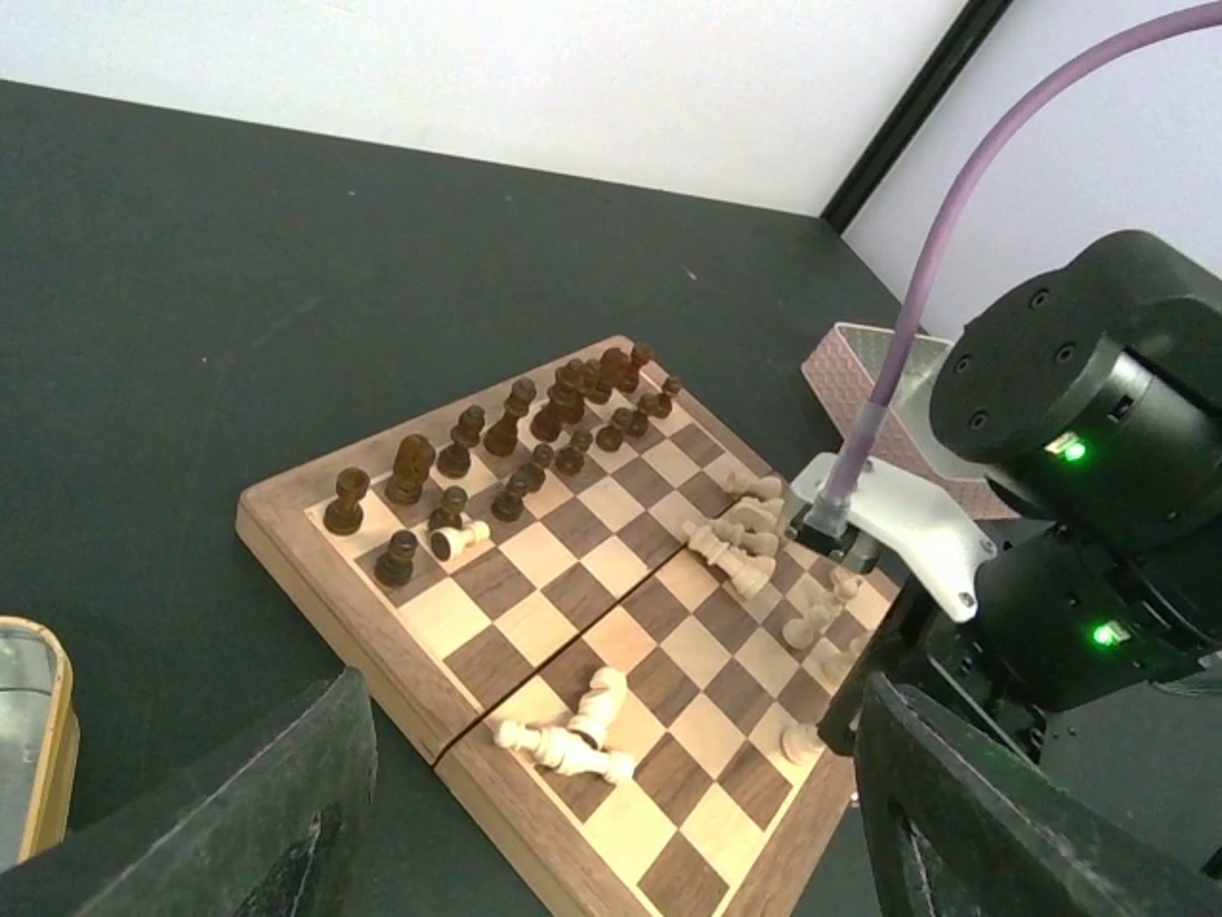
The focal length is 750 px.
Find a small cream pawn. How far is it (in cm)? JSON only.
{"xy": [447, 543], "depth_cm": 33.7}
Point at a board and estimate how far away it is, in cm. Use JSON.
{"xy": [718, 830], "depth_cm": 31.8}
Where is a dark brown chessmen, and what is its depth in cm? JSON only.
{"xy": [340, 516], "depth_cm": 32.7}
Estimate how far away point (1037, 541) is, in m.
0.254
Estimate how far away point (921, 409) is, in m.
0.703
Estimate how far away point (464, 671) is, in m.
0.316
